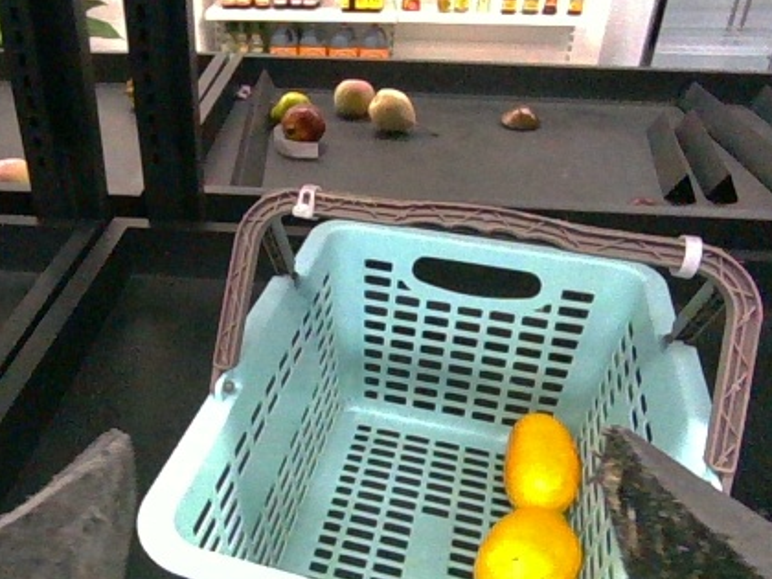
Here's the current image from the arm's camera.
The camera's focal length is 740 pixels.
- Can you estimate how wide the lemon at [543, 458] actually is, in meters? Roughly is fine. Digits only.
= 0.06
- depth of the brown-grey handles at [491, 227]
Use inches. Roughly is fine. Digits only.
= 16
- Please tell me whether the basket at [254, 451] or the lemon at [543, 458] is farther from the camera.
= lemon
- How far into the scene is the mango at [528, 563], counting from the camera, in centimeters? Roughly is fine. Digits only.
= 51
